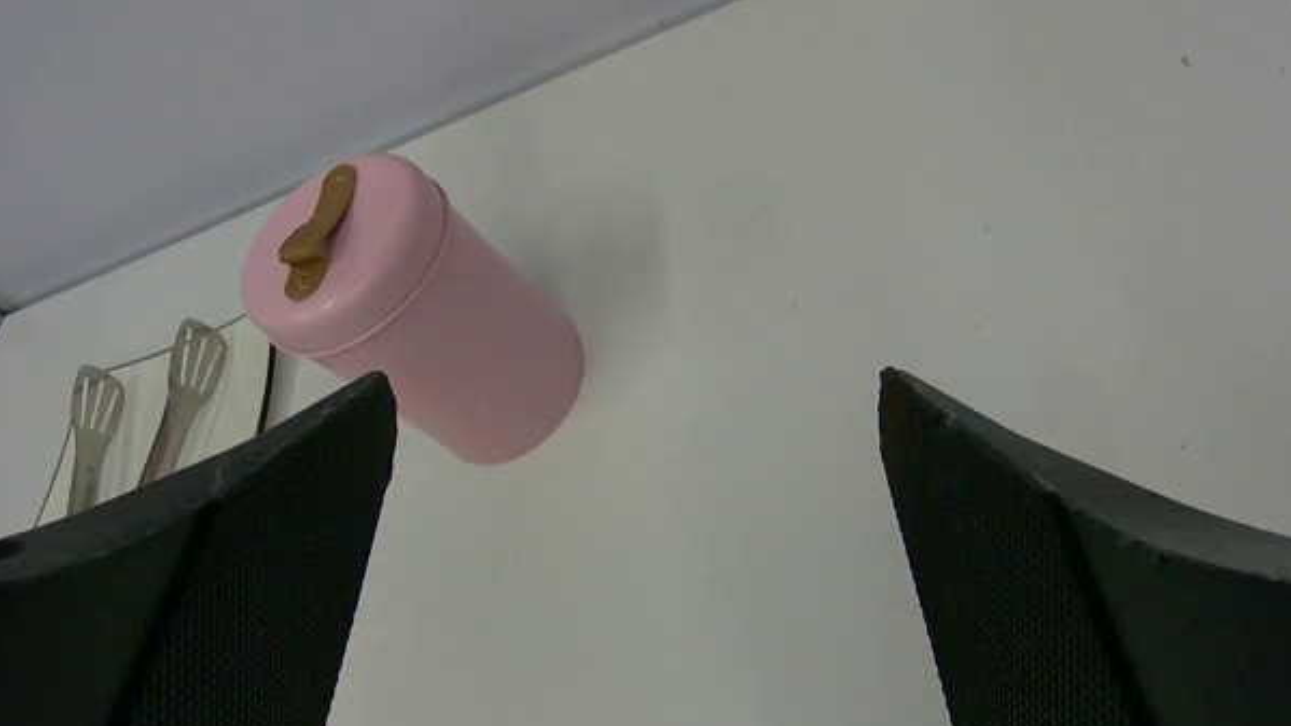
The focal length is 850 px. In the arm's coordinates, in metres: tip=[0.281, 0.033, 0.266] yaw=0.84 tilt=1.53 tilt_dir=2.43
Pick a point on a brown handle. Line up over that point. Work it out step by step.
Brown handle: pixel (304, 250)
Going straight down, the gripper lands at: (914, 685)
Gap right in the picture ≈ -0.203 m
Gap up in the picture ≈ 0.166 m
Picture right, in the arm's axes = (cos(yaw), sin(yaw)) = (cos(0.84), sin(0.84)) = (0.667, 0.745)
Picture up, in the arm's axes = (-sin(yaw), cos(yaw)) = (-0.745, 0.667)
Move = gap right × picture right + gap up × picture up = -0.203 × (0.667, 0.745) + 0.166 × (-0.745, 0.667) = (-0.259, -0.041) m
New position = tip + move = (0.281, 0.033) + (-0.259, -0.041) = (0.022, -0.008) m
Length of the move = √((-0.259)² + (-0.041)²) = 0.262 m
Lined up before moving (within 0.02 m)? 0.262 ≥ 0.02, so no
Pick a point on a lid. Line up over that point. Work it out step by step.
Lid: pixel (361, 257)
Going straight down, the gripper lands at: (914, 685)
Gap right in the picture ≈ -0.178 m
Gap up in the picture ≈ 0.161 m
Picture right, in the arm's axes = (cos(yaw), sin(yaw)) = (cos(0.84), sin(0.84)) = (0.667, 0.745)
Picture up, in the arm's axes = (-sin(yaw), cos(yaw)) = (-0.745, 0.667)
Move = gap right × picture right + gap up × picture up = -0.178 × (0.667, 0.745) + 0.161 × (-0.745, 0.667) = (-0.239, -0.025) m
New position = tip + move = (0.281, 0.033) + (-0.239, -0.025) = (0.042, 0.008) m
Length of the move = √((-0.239)² + (-0.025)²) = 0.240 m
Lined up before moving (within 0.02 m)? 0.240 ≥ 0.02, so no
